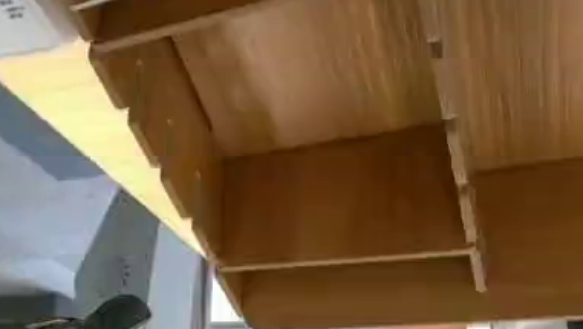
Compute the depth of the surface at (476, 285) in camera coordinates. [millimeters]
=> Looks like 242mm.
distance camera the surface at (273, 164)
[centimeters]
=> Roughly 27.3cm from the viewpoint.
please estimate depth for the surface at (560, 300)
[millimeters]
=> 235mm, roughly.
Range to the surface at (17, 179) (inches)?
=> Maybe 81.5in.
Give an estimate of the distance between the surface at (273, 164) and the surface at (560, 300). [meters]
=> Around 0.117m.
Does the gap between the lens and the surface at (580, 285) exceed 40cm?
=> No
